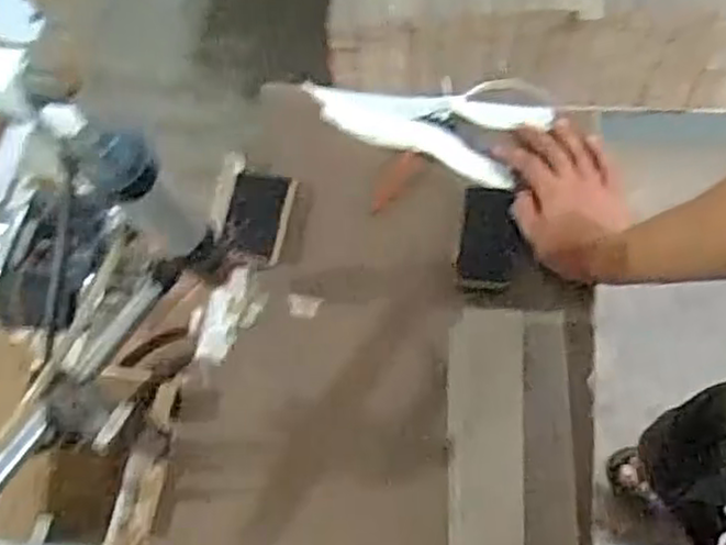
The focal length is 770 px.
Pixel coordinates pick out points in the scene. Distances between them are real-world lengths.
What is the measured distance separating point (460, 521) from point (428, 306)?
0.700 ft

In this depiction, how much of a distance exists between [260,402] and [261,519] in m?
0.100

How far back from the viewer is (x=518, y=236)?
770 millimetres

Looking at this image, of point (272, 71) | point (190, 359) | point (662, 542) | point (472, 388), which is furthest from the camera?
point (272, 71)

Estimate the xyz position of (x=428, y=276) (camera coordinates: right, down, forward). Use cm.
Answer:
(6.7, 0.3, 77.3)

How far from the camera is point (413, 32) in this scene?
1.353 metres

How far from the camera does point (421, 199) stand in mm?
804

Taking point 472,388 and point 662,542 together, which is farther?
point 662,542

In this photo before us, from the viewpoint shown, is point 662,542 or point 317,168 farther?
point 662,542

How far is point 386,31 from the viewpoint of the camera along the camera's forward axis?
1.465m

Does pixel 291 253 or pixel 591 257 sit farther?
pixel 291 253

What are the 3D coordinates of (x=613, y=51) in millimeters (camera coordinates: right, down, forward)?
(523, -460, 1534)

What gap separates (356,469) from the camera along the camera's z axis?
28.49 inches

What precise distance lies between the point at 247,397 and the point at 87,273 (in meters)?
0.195

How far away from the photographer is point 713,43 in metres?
1.571

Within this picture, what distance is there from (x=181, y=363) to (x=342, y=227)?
0.662ft

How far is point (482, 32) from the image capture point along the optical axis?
1.418 m

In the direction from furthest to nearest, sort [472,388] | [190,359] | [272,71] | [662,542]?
[272,71]
[662,542]
[190,359]
[472,388]

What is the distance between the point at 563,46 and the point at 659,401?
0.743m

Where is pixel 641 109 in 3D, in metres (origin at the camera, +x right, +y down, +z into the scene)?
(0.641, -0.373, 1.697)

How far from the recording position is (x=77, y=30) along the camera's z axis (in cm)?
185.8

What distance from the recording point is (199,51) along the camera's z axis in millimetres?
1996

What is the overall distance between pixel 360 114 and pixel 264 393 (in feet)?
1.035
